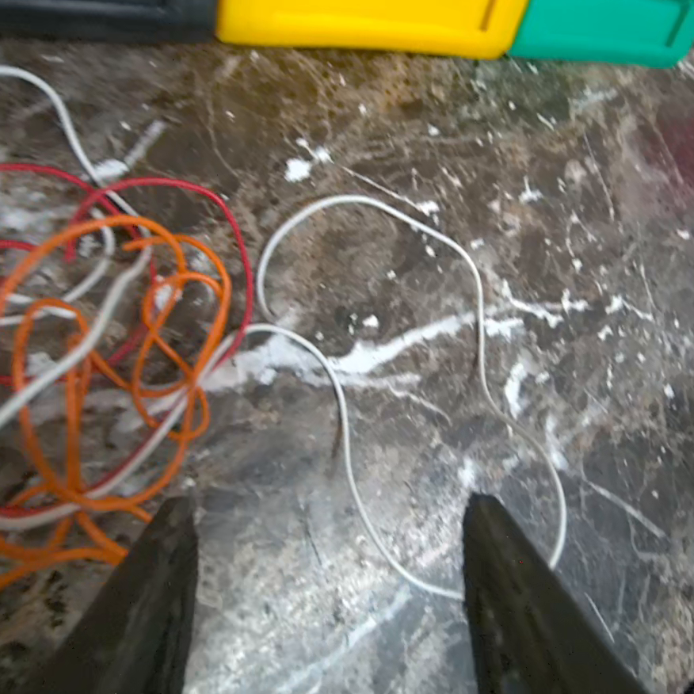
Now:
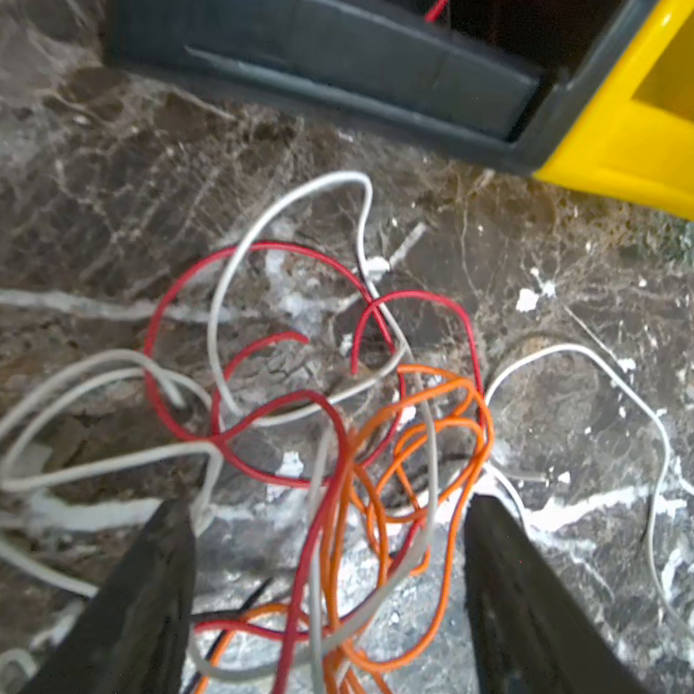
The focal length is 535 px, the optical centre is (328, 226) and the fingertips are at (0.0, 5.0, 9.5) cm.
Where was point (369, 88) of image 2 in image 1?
out of view
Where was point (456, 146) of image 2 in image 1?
[112, 23]
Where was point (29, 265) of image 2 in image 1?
out of view
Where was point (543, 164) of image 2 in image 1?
[215, 23]
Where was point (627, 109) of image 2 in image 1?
out of view
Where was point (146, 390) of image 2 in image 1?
out of view
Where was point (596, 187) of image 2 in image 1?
[301, 38]
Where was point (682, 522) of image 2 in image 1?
[520, 338]
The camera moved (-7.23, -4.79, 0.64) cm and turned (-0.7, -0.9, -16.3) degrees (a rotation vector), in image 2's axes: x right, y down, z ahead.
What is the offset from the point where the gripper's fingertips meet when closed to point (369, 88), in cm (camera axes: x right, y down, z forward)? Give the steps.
Match in image 1: out of view, so can't triangulate
Depth by eye ≈ 12.6 cm
Right of the camera ≈ 1.0 cm
Down from the camera ≈ -3.1 cm
From the fingertips = (right, down, depth) − fingertips = (1.0, -3.1, 12.6) − (0.0, 5.0, 9.5) = (1.0, -8.1, 3.1) cm
Between the fingers? no
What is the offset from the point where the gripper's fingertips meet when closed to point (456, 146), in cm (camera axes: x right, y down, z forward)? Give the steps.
Match in image 1: (112, 23)
Lens distortion: small
With the camera's turn undone = (112, 23) rotated by (0.7, 0.9, 16.3) degrees = (187, -35)
Parallax in x = 187 − 456 = -269 px
Pixels from centre = 187 − 328 = -141 px
Depth = (focal length × move right − pixels from centre × move ahead) ÷ parallax = (535 × (-7.23) − (-141) × 0.64) ÷ (-269) = (-3868.05 − (-90.24)) ÷ (-269) = -3777.81 ÷ (-269) = 14.0 cm
Right of the camera = (x − centre x) × depth ÷ focal length = (456 − 328) × 14.0 ÷ 535 = 3.3 cm
Down from the camera = (y − centre y) × depth ÷ focal length = (146 − 226) × 14.0 ÷ 535 = -2.1 cm
From the fingertips = (right, down, depth) − fingertips = (3.3, -2.1, 14.0) − (0.0, 5.0, 9.5) = (3.3, -7.1, 4.5) cm
Between the fingers? no
